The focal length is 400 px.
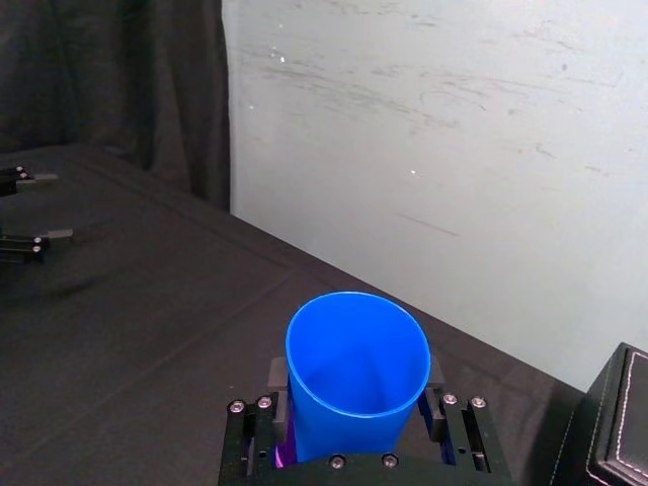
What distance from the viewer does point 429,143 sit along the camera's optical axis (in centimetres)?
67.9

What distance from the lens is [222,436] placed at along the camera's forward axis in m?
0.306

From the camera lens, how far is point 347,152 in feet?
2.567

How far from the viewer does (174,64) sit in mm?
813

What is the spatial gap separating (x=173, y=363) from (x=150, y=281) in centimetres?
13.0

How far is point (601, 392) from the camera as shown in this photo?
276 mm

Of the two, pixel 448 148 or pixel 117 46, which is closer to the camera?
pixel 448 148

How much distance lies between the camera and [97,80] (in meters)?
0.738

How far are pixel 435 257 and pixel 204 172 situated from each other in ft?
1.853

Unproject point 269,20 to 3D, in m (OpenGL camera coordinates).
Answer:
(-0.113, 0.446, -0.771)

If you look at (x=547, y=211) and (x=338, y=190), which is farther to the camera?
(x=338, y=190)

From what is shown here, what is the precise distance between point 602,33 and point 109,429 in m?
0.681

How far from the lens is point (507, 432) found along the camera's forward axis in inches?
13.16

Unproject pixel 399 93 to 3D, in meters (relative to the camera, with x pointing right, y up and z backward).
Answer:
(0.122, 0.266, -0.678)

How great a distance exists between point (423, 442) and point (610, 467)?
13.5 cm

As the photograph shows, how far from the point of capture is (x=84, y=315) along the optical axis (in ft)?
1.301

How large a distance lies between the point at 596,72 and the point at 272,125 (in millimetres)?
589

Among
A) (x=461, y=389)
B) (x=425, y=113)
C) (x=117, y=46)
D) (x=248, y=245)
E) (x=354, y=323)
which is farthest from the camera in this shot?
(x=117, y=46)

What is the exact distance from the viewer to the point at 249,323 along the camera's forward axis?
0.413m

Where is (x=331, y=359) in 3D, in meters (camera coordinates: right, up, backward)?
(0.002, -0.053, -0.191)

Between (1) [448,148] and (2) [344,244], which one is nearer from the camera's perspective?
(1) [448,148]

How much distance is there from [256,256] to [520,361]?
32.7 cm

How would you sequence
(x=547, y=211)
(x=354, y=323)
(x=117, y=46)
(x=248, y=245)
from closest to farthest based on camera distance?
(x=354, y=323) < (x=248, y=245) < (x=547, y=211) < (x=117, y=46)
